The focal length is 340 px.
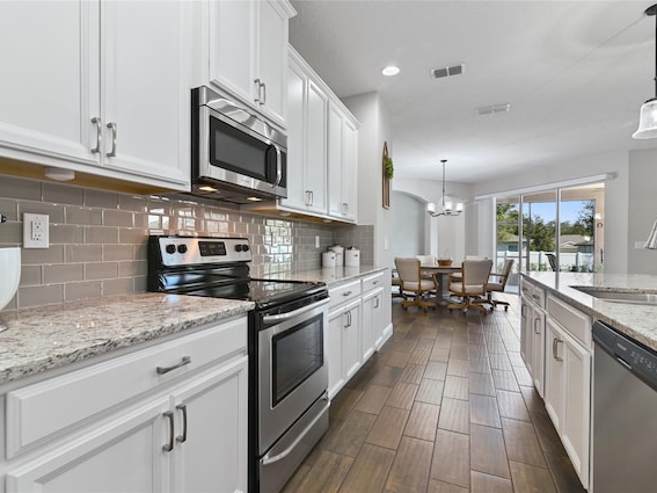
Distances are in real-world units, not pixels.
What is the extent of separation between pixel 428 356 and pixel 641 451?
2.43 metres

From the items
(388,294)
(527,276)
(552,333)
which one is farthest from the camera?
(388,294)

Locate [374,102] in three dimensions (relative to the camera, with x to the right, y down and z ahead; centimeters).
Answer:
(49, -154, 368)

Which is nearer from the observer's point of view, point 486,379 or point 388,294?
point 486,379

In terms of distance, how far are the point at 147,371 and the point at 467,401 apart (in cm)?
230

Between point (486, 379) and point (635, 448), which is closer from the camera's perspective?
point (635, 448)

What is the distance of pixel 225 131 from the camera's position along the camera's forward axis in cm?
158

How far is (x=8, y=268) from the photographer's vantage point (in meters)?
0.82

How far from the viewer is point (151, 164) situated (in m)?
1.27

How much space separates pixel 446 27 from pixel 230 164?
6.77 ft

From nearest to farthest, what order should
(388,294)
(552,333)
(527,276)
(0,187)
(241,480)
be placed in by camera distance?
(0,187) → (241,480) → (552,333) → (527,276) → (388,294)

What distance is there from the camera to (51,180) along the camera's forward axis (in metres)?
1.20

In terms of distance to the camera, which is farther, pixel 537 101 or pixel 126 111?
pixel 537 101

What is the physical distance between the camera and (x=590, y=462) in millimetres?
1423

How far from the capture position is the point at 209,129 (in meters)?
1.48

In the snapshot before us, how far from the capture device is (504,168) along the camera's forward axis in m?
7.38

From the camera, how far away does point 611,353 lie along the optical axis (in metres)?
1.21

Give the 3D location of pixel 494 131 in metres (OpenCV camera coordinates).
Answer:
(2.38, -1.66, 5.06)

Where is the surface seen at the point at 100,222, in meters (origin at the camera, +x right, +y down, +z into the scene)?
(-0.96, -0.10, 1.38)

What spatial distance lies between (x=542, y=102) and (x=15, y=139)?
475 cm

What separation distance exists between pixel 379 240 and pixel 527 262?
18.8 ft

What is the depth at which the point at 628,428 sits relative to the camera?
1133mm

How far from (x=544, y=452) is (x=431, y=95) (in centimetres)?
336
